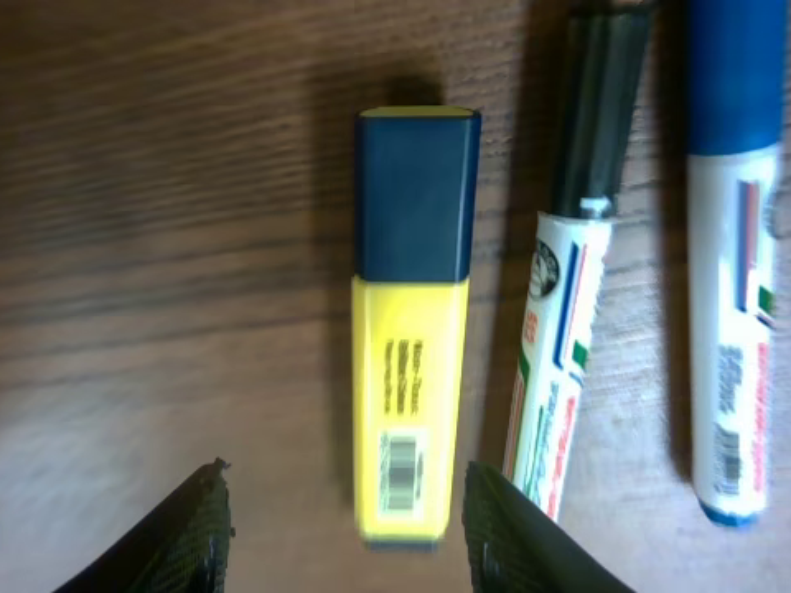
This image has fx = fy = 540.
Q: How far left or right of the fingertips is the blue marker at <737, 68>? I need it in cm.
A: For the blue marker at <737, 68>: 7cm to the right.
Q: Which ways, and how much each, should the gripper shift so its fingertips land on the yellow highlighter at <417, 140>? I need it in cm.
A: Go 1cm to the right, 6cm up and 3cm forward.
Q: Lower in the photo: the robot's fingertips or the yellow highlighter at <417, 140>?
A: The robot's fingertips are lower in the photo.
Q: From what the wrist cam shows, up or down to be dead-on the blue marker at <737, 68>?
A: The answer is up.
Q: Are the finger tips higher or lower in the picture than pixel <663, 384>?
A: The finger tips are lower in the picture.
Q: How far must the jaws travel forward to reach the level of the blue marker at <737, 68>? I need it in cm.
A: 3cm or so.
